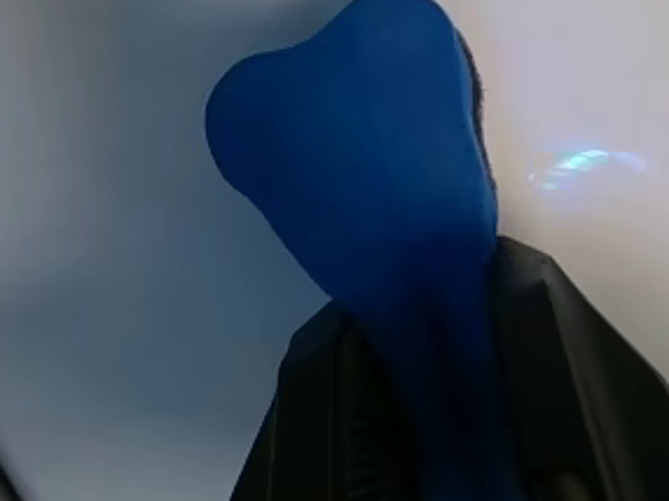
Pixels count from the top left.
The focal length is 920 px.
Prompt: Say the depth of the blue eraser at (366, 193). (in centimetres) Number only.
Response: 11.8

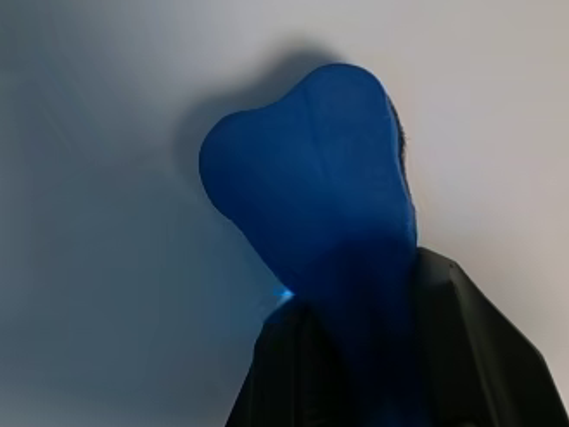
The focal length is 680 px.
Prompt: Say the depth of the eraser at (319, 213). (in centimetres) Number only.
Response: 12.0

